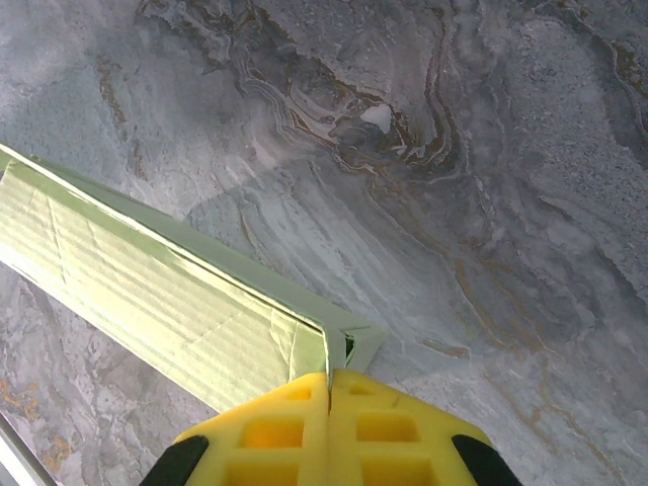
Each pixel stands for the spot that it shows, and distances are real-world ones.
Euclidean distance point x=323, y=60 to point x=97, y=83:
18 cm.
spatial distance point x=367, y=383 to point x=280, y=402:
2 cm.
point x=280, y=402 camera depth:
8 cm.
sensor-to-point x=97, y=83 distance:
30 cm.
